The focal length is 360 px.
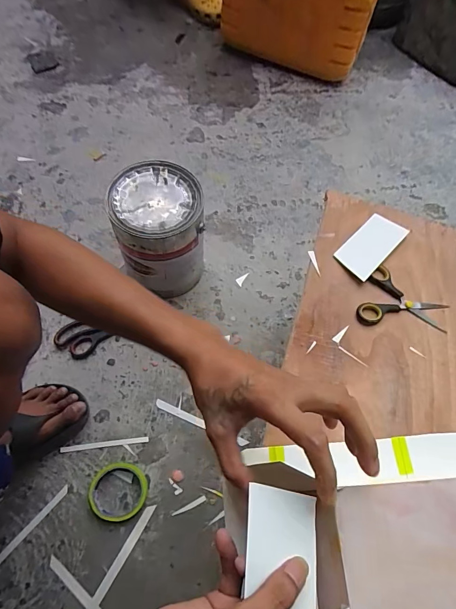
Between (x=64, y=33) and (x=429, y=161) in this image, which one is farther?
(x=64, y=33)

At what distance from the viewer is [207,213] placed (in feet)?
2.894

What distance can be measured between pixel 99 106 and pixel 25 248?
2.817 ft

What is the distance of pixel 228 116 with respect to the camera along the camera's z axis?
104.4 centimetres

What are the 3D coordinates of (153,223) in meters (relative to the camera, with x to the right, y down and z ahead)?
(-0.123, -0.130, 0.608)

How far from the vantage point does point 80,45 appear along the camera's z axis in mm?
1171

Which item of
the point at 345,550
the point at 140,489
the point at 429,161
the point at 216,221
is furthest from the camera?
the point at 429,161

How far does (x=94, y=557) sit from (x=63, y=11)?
1531 mm

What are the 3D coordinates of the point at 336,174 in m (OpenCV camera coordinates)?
(0.280, -0.331, 0.971)

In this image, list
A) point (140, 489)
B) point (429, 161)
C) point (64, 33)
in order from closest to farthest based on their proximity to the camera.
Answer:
point (140, 489)
point (429, 161)
point (64, 33)

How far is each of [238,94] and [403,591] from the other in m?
1.170

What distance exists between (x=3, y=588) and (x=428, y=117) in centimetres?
146.0

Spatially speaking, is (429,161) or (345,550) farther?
(429,161)

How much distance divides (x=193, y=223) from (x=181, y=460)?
41.1cm

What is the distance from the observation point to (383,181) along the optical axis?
3.165ft

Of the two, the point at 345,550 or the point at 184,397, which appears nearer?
the point at 345,550

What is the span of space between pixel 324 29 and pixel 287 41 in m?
0.139

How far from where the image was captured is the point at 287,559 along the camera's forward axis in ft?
0.800

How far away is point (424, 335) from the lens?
497mm

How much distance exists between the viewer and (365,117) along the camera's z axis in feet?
3.523

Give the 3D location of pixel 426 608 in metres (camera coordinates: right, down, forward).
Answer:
(0.141, 0.217, 0.239)

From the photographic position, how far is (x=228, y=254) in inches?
32.56

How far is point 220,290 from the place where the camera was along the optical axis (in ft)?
2.587
